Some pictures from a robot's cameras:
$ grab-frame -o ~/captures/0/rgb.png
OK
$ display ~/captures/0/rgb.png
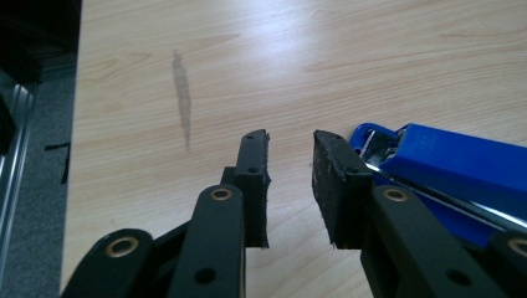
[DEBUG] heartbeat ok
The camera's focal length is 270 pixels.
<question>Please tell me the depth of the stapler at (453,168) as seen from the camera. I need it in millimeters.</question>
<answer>Approx. 108 millimeters.</answer>
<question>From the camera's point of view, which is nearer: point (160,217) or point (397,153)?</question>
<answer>Point (397,153).</answer>
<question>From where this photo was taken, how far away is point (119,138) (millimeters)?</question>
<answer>Approx. 172 millimeters.</answer>
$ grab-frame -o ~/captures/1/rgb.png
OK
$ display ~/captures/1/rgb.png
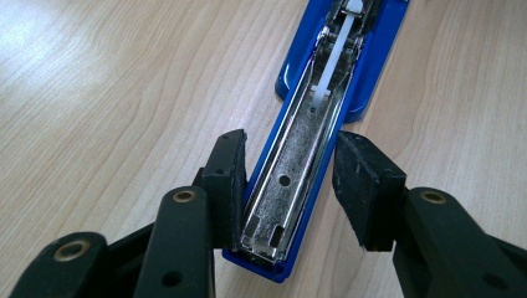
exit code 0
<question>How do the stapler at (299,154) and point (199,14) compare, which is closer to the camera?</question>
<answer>The stapler at (299,154).</answer>
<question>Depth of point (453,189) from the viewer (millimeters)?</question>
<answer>Approx. 131 millimeters.</answer>
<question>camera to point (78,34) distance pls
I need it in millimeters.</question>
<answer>Approx. 164 millimeters.</answer>
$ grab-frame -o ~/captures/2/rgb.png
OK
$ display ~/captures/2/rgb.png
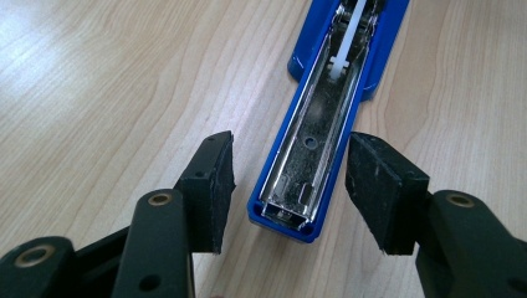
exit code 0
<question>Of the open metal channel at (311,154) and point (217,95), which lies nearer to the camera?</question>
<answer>The open metal channel at (311,154).</answer>
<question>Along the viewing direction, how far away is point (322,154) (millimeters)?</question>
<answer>Approx. 92 millimeters.</answer>
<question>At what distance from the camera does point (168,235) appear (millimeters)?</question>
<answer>Approx. 56 millimeters.</answer>
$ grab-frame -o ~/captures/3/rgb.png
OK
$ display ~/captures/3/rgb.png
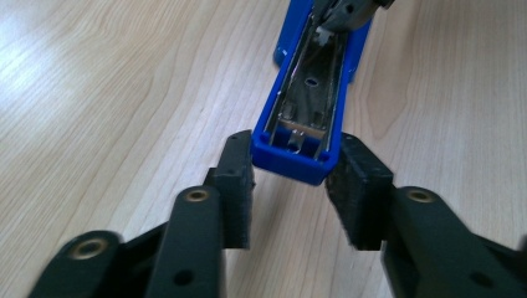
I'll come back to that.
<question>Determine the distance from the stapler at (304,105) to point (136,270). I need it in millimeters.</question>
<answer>Approx. 61 millimeters.</answer>
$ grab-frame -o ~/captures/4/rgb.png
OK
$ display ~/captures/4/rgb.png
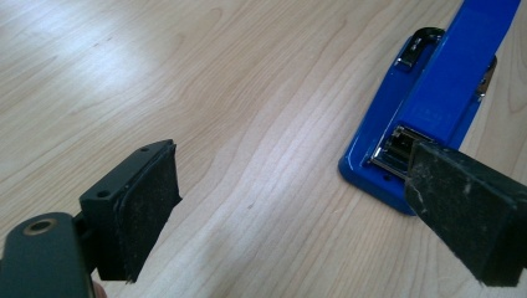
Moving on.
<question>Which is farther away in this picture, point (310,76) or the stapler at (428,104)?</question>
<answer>Point (310,76).</answer>
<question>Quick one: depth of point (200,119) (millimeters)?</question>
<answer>Approx. 169 millimeters.</answer>
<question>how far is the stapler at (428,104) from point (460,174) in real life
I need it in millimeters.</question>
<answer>Approx. 64 millimeters.</answer>
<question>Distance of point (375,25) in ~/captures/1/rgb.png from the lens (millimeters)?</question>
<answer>Approx. 147 millimeters.</answer>
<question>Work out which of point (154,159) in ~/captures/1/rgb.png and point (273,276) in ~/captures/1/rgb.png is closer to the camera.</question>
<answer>Point (273,276) in ~/captures/1/rgb.png.</answer>
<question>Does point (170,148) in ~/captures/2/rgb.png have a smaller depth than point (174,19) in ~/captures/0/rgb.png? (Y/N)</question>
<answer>Y.</answer>
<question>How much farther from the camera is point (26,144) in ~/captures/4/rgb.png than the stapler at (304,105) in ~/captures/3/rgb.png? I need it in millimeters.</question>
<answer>80 millimeters.</answer>
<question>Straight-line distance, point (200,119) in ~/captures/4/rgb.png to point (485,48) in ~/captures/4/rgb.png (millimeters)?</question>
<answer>Approx. 155 millimeters.</answer>
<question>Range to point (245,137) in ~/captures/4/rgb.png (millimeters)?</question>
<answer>Approx. 162 millimeters.</answer>
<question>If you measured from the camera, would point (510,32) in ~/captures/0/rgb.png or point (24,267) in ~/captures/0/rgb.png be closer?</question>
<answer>Point (510,32) in ~/captures/0/rgb.png.</answer>
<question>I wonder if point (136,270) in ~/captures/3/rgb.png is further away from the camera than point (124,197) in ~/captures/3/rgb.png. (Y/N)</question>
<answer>N.</answer>
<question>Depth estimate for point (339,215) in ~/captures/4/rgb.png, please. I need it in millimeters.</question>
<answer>Approx. 138 millimeters.</answer>
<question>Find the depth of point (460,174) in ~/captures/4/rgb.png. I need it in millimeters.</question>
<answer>Approx. 72 millimeters.</answer>
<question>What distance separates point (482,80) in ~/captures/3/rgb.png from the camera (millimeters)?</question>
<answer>Approx. 167 millimeters.</answer>
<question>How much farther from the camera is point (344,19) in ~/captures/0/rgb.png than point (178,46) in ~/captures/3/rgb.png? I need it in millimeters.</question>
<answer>60 millimeters.</answer>
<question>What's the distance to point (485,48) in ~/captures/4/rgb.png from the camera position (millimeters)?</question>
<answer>Approx. 130 millimeters.</answer>
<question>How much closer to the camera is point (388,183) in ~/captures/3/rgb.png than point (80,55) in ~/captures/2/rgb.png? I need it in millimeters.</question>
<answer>81 millimeters.</answer>
